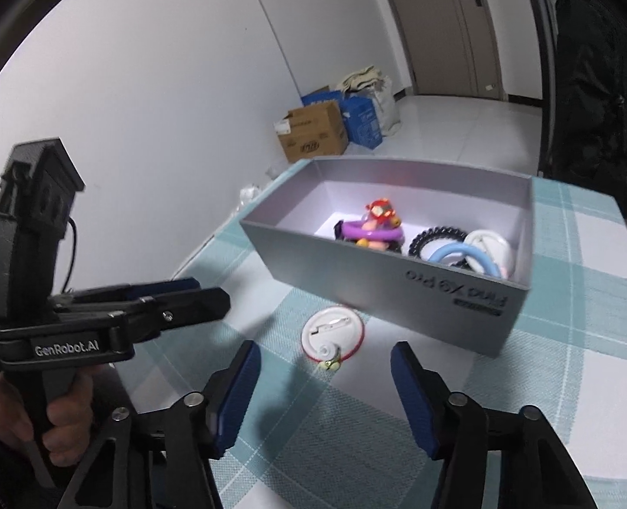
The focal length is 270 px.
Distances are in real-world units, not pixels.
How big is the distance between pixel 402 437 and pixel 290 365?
83mm

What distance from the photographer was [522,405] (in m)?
0.089

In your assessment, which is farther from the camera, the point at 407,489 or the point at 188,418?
the point at 407,489

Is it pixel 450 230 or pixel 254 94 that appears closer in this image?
pixel 450 230

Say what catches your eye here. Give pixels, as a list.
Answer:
- teal plaid tablecloth (579, 322)
- purple ring (371, 235)

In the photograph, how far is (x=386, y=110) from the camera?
4.476 ft

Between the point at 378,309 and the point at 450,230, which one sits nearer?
the point at 378,309

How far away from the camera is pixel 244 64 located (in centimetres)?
94.0

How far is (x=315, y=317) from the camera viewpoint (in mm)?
179

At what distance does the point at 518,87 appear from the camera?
137.5cm

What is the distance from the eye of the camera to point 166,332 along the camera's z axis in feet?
0.731

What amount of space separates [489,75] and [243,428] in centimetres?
257.9

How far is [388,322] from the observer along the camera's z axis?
15.9 centimetres

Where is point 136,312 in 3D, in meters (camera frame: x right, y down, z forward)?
(-0.081, 0.025, 0.100)

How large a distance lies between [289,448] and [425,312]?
0.346ft

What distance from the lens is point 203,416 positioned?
66mm

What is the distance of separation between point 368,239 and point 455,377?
11.0cm

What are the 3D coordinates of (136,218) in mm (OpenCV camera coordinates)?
(-638, -141, 805)
